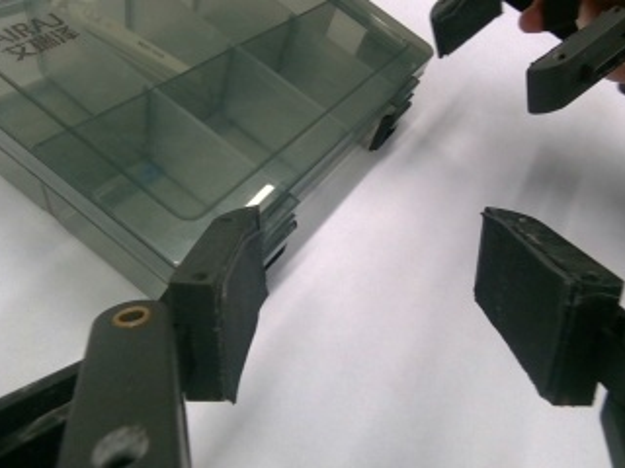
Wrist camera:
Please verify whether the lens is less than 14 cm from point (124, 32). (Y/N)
N
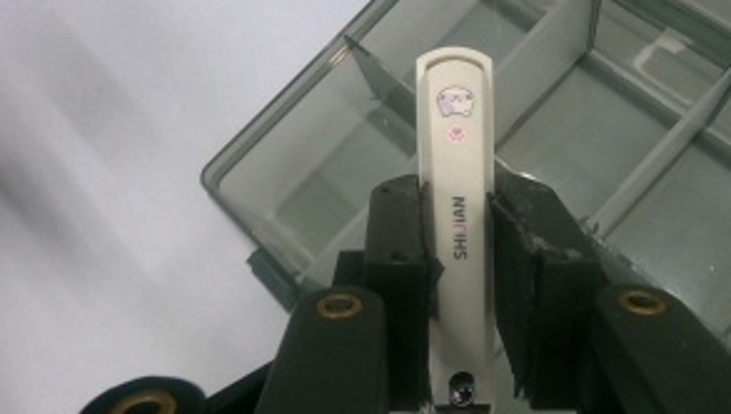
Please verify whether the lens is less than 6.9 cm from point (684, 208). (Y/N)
N
